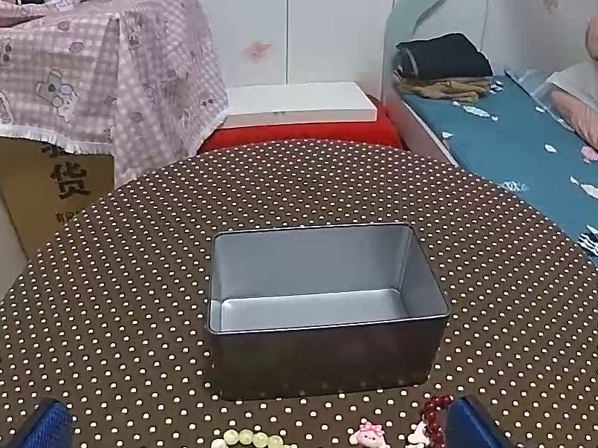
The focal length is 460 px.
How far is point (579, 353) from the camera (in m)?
0.306
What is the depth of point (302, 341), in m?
0.261
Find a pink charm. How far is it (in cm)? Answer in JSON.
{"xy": [371, 437], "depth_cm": 27.0}
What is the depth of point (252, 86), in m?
1.678
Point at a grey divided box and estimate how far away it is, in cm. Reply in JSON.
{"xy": [308, 309], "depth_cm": 35.3}
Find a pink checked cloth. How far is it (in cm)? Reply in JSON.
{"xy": [102, 67], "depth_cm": 87.6}
